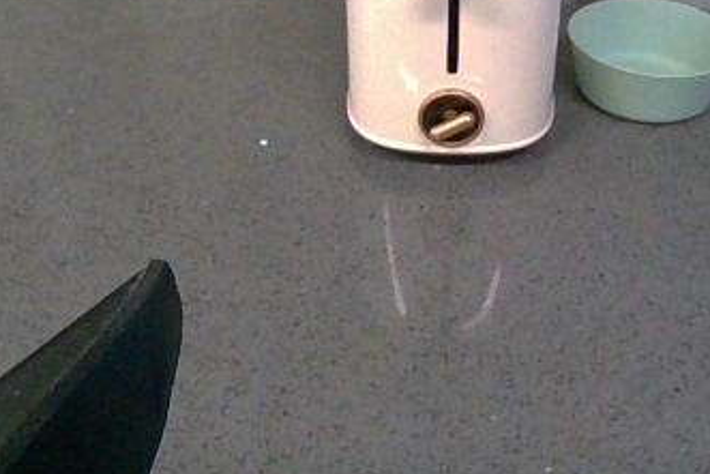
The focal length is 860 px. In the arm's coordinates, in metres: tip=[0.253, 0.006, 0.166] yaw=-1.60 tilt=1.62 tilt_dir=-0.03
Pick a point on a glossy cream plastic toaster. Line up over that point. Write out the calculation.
Glossy cream plastic toaster: at (453, 1)
Where the gripper would land: below the picture
Offset right in the picture ~ 0.004 m
Offset up in the picture ~ 0.366 m
Picture right, in the arm's axes = (cos(yaw), sin(yaw)) = (cos(-1.60), sin(-1.60)) = (-0.029, -1.000)
Picture up, in the arm's axes = (-sin(yaw), cos(yaw)) = (1.000, -0.029)
Move = offset right * picture right + offset up * picture up = 0.004 * (-0.029, -1.000) + 0.366 * (1.000, -0.029) = (0.366, -0.015) m
Target = tip + move = (0.253, 0.006) + (0.366, -0.015) = (0.619, -0.009) m
Length of the move = sqrt(0.366**2 + (-0.015)**2) = 0.366 m
Lined up already (within 0.02 m)? 0.366 >= 0.02, so no
